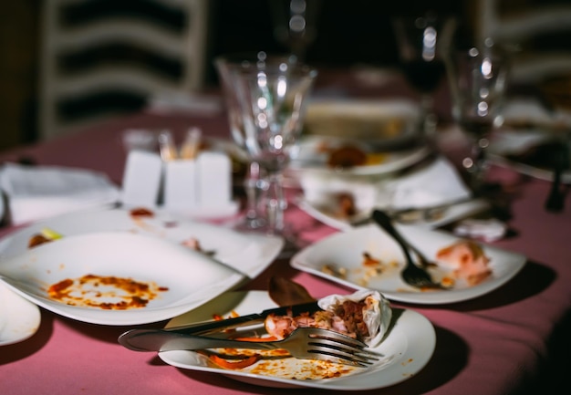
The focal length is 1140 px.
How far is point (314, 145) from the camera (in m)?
1.454
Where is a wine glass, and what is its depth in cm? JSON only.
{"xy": [273, 119], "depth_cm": 115.9}
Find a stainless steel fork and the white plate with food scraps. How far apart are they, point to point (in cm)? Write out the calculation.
Stainless steel fork: pixel (290, 344), depth ≈ 84.4 cm
White plate with food scraps: pixel (315, 373), depth ≈ 82.8 cm
Difference across the image ≈ 2.6 cm
Depth difference = 84.4 − 82.8 = 1.6 cm
Total distance = √(difference across the image² + depth difference²) = √(2.6² + 1.6²) = 3.1 cm
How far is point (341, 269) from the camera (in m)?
1.035
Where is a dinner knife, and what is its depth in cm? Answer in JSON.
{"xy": [244, 318], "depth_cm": 88.1}
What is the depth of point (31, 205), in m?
1.172
